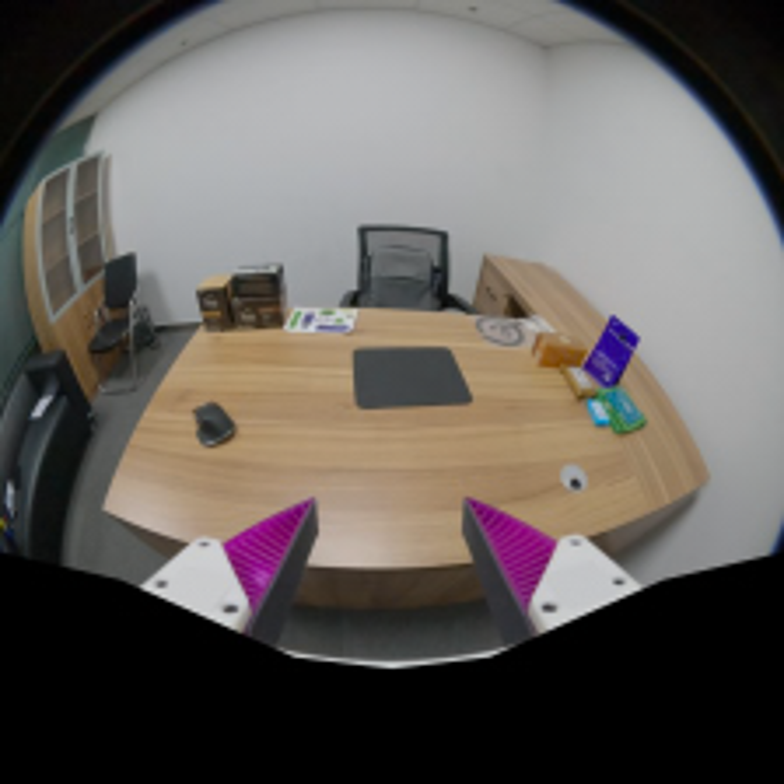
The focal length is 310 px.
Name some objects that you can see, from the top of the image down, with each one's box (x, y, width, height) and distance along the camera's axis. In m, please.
black chair: [340, 224, 132, 91]; 1.228 m
brown cardboard box: [196, 276, 38, 56]; 0.699 m
brown cardboard box: [231, 298, 56, 31]; 0.767 m
blue packet: [584, 315, 56, 73]; 0.696 m
orange box: [532, 332, 56, 36]; 0.753 m
black mouse pad: [354, 346, 118, 64]; 0.705 m
brown cardboard box: [560, 364, 38, 35]; 0.708 m
green snack packet: [598, 388, 50, 46]; 0.645 m
blue packet: [588, 399, 21, 28]; 0.660 m
black computer mouse: [192, 402, 42, 46]; 0.511 m

